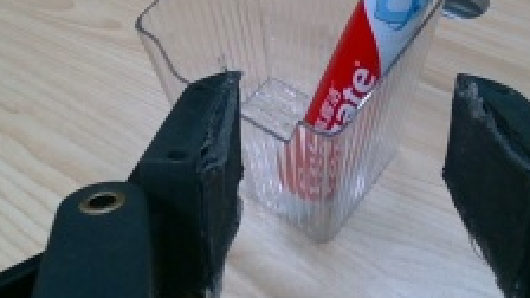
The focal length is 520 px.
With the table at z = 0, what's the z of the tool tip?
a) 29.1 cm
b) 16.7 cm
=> b
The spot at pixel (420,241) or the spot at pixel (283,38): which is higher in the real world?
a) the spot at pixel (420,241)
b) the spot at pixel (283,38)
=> b
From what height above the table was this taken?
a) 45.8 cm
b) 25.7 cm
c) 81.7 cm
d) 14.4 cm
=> b
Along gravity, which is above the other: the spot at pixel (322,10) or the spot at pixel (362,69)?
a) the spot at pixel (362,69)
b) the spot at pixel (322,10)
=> a
